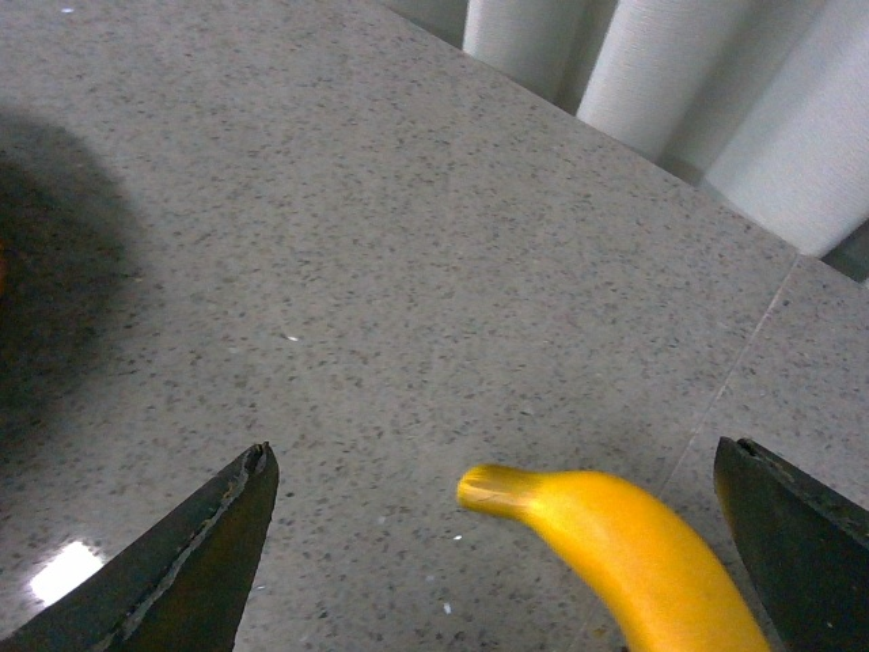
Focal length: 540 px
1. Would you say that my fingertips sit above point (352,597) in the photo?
Yes.
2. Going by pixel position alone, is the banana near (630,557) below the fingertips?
Yes.
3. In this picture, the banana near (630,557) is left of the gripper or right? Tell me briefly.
Confirmed: right.
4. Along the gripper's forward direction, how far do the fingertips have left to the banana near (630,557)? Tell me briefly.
3.4 centimetres in the pointing direction.
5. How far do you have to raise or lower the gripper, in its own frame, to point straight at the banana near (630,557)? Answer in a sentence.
That's 7.5 centimetres down, gripper frame.
